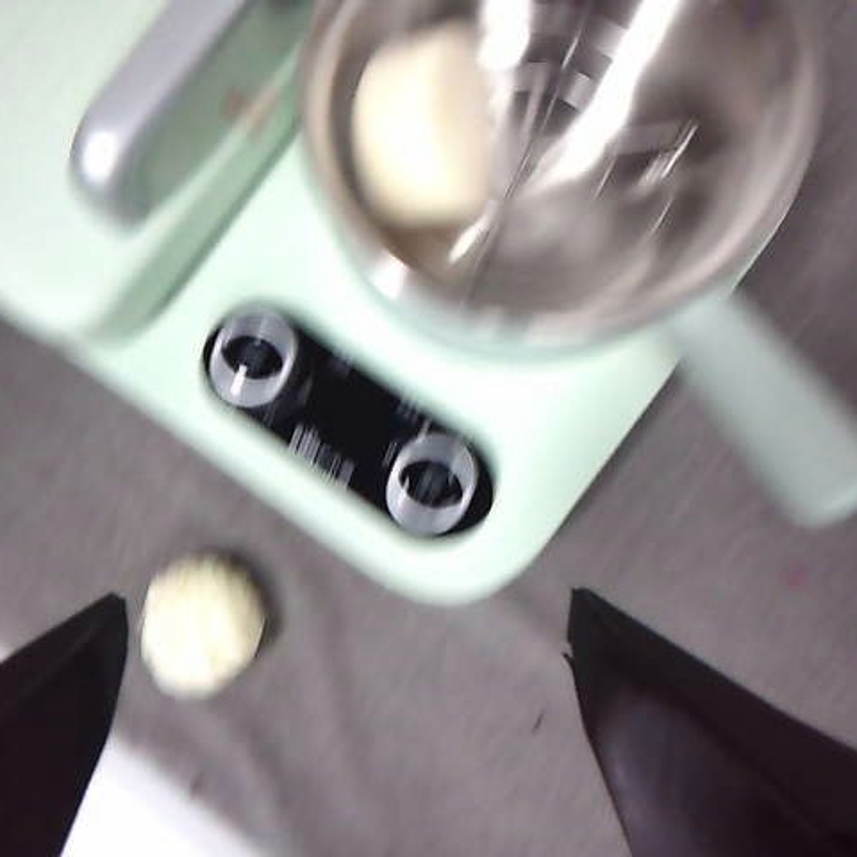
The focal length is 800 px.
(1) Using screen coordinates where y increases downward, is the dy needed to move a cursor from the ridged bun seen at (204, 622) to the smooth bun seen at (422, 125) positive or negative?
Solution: negative
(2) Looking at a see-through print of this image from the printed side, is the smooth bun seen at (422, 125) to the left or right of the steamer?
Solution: left
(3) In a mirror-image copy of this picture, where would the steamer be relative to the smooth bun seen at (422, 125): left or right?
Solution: left
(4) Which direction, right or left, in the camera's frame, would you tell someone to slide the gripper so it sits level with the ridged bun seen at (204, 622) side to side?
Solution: left
